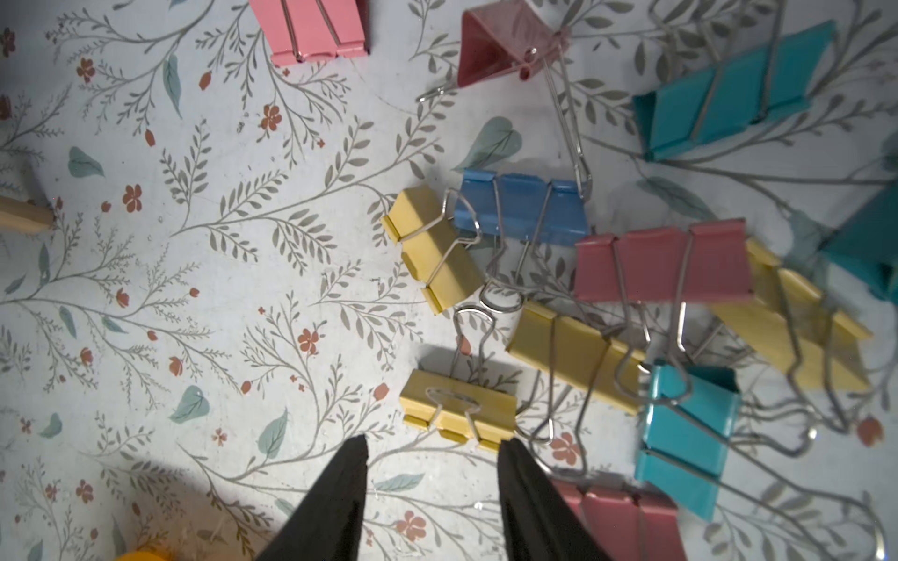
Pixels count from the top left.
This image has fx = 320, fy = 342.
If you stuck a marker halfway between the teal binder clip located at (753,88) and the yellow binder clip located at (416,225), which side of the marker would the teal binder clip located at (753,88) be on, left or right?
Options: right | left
right
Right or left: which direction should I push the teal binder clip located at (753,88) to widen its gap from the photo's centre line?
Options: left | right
right
